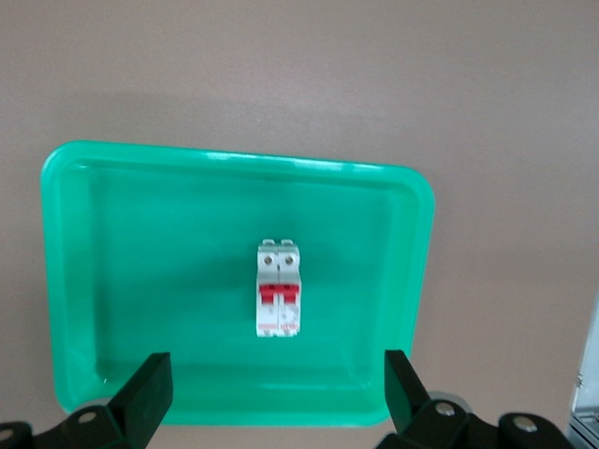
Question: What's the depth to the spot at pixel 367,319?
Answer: Approximately 14.6 in.

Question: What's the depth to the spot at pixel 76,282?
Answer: Approximately 12.6 in.

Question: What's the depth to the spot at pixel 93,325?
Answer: Approximately 13.7 in.

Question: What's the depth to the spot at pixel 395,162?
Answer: Approximately 13.4 in.

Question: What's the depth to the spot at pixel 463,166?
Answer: Approximately 13.6 in.

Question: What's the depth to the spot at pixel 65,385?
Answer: Approximately 13.0 in.

